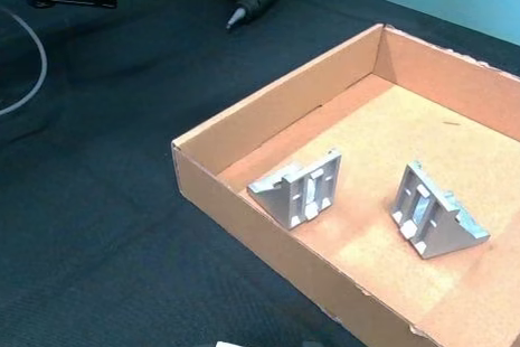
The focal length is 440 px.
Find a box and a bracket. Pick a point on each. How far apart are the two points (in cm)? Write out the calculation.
Box: at (480, 324), depth ≈ 21.0 cm
Bracket: at (433, 219), depth ≈ 21.5 cm
Difference in the image plane ≈ 5.4 cm
Depth difference = 21.5 − 21.0 = 0.5 cm
Straight-line distance = √(difference in the image plane² + depth difference²) = √(5.4² + 0.5²) = 5.4 cm
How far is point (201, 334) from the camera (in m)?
0.210
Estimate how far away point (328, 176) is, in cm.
24.2
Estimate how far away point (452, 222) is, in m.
0.212
